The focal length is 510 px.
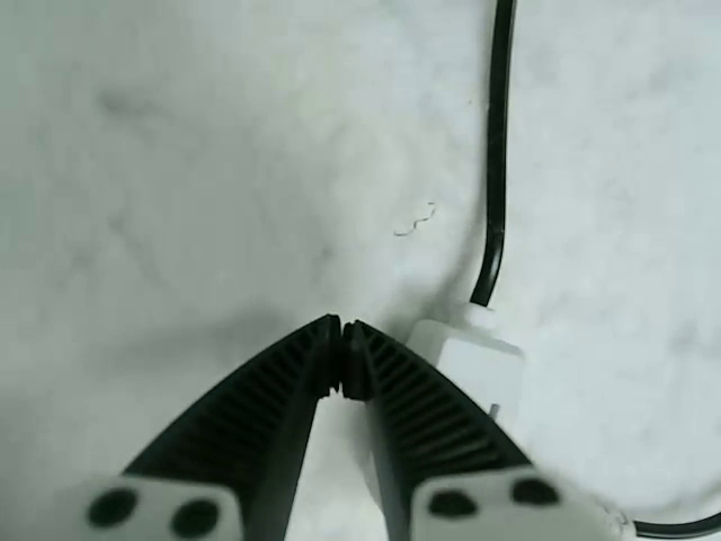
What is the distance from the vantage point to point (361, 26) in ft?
0.510

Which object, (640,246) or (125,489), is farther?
(640,246)

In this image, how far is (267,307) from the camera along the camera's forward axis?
0.157 m

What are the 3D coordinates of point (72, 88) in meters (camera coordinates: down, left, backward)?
(-0.047, 0.076, -0.138)

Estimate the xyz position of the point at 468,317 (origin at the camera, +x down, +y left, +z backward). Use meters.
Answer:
(0.017, -0.037, -0.165)

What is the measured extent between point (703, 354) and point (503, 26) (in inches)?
5.71

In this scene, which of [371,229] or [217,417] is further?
[371,229]

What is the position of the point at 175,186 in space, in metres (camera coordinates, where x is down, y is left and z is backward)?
(-0.022, 0.052, -0.148)

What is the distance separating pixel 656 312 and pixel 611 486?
0.066 m

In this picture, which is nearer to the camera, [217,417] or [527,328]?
[217,417]

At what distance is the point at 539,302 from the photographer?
178 mm

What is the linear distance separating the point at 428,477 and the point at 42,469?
0.120 meters

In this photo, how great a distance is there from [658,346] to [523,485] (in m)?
0.147

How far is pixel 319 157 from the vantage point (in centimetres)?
15.7

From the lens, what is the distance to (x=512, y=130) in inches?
6.66

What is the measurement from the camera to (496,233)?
16.8 centimetres

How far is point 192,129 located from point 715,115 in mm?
188

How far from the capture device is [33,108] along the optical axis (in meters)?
0.137

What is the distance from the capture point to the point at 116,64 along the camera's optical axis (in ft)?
0.463

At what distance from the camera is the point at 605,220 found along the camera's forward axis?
0.591 ft

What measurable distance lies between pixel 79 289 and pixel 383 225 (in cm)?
9.0
